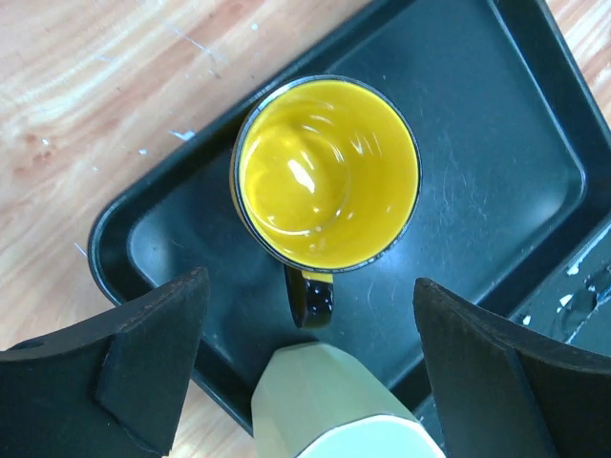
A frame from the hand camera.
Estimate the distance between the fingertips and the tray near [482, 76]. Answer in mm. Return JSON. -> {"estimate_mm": 226}
